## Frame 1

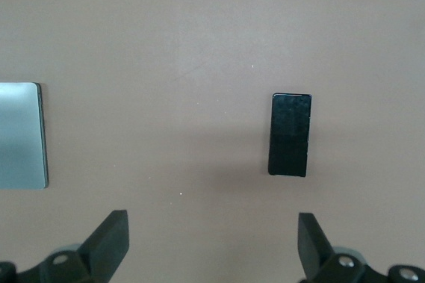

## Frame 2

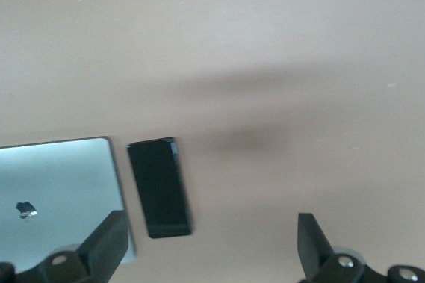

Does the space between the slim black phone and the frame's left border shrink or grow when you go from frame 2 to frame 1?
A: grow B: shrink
A

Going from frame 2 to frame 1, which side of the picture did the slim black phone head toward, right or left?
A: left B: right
B

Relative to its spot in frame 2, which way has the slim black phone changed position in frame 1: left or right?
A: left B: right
B

